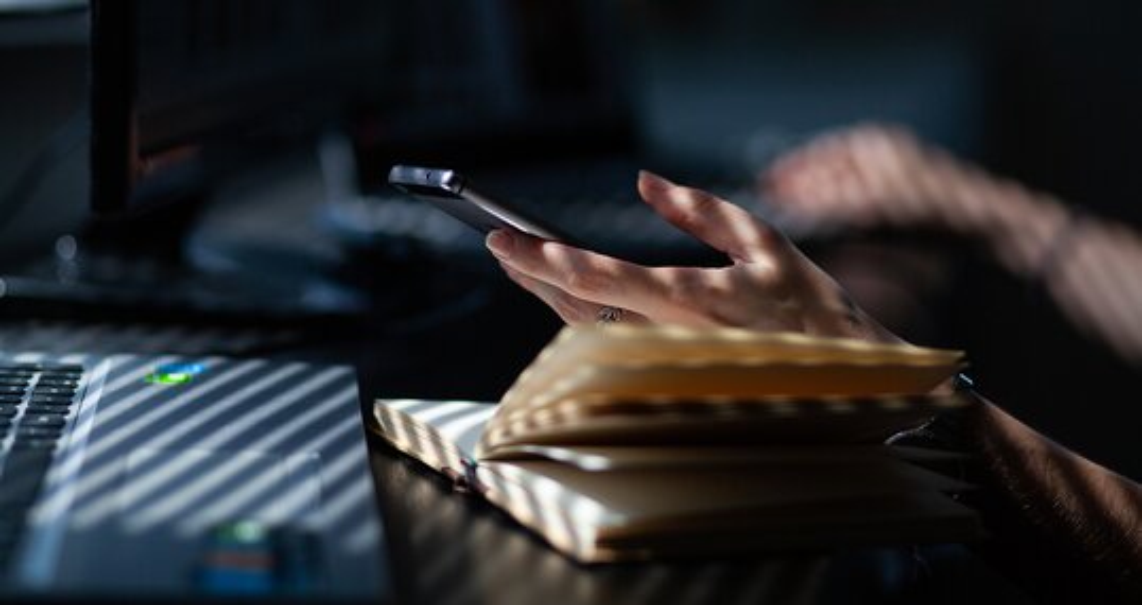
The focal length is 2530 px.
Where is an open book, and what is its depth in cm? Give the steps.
Position in the image: (701, 444)
Edge pixels: (378, 431), (964, 487)
Size in the image = sqrt((964 - 378)^2 + (487 - 431)^2) = 589 px
Actual size: about 21.9 cm
Distance = focal length * actual size / size in the image = 2530 * 21.9 / 589 = 94.1 cm
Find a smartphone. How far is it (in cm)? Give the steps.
Position in the image: (468, 202)
Edge pixels: (389, 170), (572, 243)
Size in the image = sqrt((572 - 389)^2 + (243 - 170)^2) = 197 px
Actual size: about 8.2 cm
Distance = focal length * actual size / size in the image = 2530 * 8.2 / 197 = 105.3 cm
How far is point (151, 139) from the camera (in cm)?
129.3
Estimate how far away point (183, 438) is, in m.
0.977
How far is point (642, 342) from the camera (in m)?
0.911
